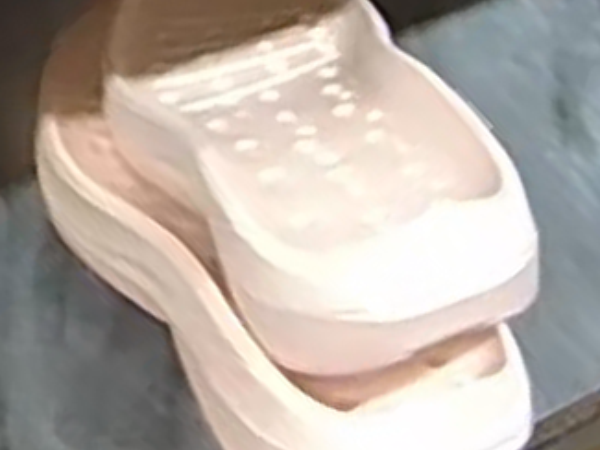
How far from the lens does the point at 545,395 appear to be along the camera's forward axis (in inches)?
19.28

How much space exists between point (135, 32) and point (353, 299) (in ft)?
0.67

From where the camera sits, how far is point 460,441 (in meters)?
0.37

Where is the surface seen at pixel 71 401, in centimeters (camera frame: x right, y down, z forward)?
(-7.8, 6.0, 50.1)

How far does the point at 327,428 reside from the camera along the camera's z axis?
375 mm

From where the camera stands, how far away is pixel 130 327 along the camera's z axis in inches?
20.31

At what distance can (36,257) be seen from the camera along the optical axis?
543mm

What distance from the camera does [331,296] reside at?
1.141 feet

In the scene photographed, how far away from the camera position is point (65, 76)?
51.1 cm

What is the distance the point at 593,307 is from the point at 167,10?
0.19 metres

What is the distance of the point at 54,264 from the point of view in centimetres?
53.9

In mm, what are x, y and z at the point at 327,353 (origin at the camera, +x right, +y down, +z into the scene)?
(7, 33, 372)

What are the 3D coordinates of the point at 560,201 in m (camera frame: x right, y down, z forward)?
(0.102, -0.009, 0.547)

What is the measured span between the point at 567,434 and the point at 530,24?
0.19 m

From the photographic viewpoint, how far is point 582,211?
0.54 meters
